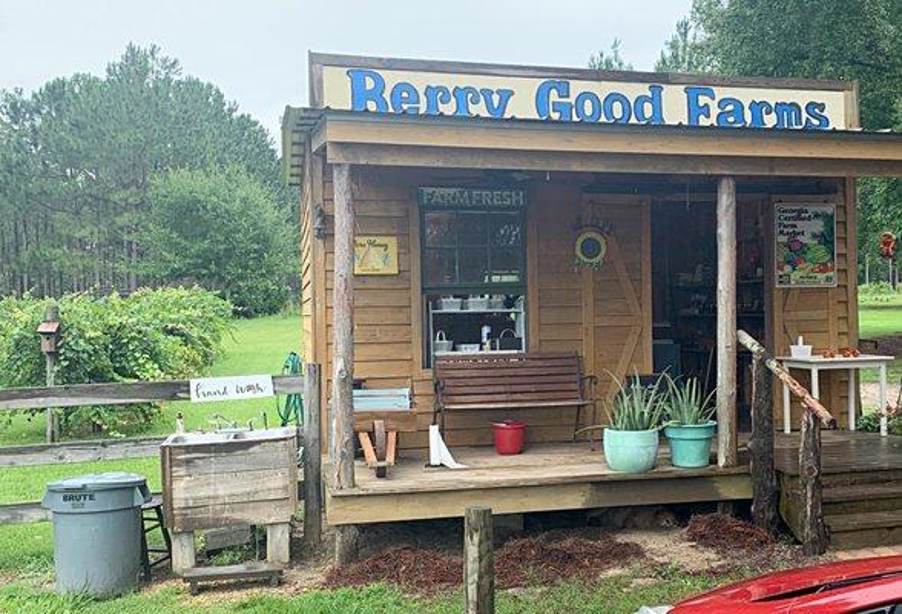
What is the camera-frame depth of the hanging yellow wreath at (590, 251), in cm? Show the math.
Opposite edges: (593, 228), (593, 268)
True span across the view: about 35.8 cm
Span in pixels = 268 - 228 = 40 px
Focal length: about 800 px
Distance from the camera = focal length * true span / span in pixels = 800 * 35.8 / 40 = 716.0 cm
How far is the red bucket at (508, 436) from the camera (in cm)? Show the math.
Opposite edges: (508, 420), (508, 455)
True span across the view: about 28.5 cm
Span in pixels = 455 - 420 = 35 px
Distance from the camera = focal length * true span / span in pixels = 800 * 28.5 / 35 = 651.4 cm
